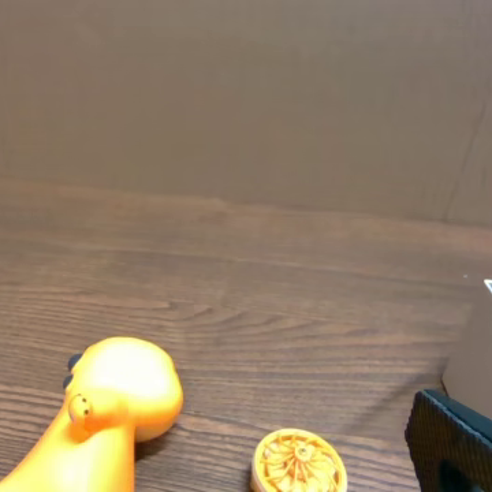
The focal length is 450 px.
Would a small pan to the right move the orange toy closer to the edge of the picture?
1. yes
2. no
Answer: 1.
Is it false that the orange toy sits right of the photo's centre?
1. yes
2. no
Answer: 1.
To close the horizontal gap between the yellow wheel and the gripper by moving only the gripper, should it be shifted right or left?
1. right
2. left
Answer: 1.
